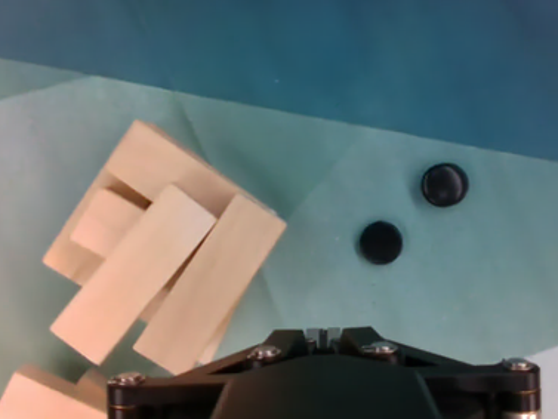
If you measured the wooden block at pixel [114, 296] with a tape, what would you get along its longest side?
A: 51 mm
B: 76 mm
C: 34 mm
B: 76 mm

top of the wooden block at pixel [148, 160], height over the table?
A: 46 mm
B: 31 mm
A: 46 mm

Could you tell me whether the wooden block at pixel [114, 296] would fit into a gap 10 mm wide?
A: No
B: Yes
A: No

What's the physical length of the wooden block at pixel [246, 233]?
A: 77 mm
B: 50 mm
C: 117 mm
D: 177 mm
A: 77 mm

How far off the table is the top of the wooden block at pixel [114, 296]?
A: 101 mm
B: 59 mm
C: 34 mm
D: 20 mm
B: 59 mm

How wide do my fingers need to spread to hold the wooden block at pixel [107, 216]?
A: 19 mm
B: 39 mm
A: 19 mm

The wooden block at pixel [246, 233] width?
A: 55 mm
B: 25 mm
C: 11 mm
B: 25 mm

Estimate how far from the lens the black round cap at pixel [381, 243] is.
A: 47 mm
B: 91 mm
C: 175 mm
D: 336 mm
D: 336 mm

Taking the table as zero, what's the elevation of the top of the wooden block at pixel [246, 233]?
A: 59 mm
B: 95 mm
A: 59 mm

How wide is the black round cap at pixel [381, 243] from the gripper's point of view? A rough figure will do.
21 mm.

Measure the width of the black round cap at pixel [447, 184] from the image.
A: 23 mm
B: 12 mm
A: 23 mm

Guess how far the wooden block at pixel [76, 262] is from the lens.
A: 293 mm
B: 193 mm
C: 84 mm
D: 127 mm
A: 293 mm

